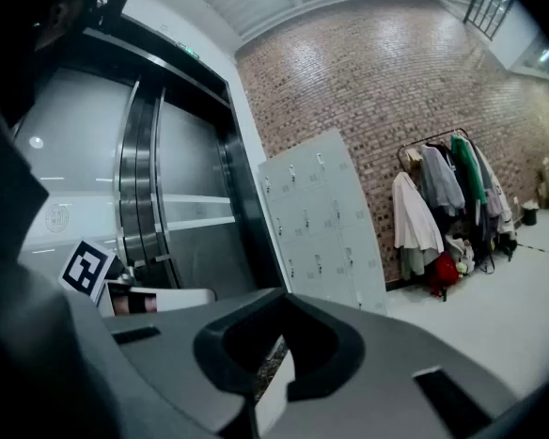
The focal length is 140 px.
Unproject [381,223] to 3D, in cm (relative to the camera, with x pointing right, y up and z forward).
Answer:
(116.5, -4.8, 131.7)

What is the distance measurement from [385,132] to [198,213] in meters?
2.083

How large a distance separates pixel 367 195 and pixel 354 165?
14.53 inches

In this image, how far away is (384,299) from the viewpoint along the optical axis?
1002 mm

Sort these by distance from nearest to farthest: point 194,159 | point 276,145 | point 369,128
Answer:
point 194,159 → point 369,128 → point 276,145

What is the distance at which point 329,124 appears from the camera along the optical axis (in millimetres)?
1473

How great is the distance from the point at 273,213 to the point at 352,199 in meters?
0.773

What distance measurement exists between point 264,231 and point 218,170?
2.482 ft

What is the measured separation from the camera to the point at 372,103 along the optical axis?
1.190 metres

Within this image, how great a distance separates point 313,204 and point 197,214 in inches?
38.29

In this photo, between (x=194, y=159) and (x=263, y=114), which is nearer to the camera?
(x=194, y=159)

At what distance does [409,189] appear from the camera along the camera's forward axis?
37.33 inches

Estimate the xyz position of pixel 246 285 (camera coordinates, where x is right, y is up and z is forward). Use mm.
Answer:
(-248, -580, 1186)

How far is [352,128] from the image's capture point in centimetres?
135.7

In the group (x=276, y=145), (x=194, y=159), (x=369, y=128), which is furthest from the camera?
(x=276, y=145)

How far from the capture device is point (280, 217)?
1.409 m

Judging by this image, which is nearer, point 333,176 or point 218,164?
point 333,176

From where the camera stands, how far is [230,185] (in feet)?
4.598

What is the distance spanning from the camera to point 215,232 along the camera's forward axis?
1.115 metres

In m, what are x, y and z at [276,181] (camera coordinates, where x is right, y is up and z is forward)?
(0.022, 0.380, 1.401)

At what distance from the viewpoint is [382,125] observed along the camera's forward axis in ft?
3.898

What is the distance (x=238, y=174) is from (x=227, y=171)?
130 millimetres

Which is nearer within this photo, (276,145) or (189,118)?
(189,118)
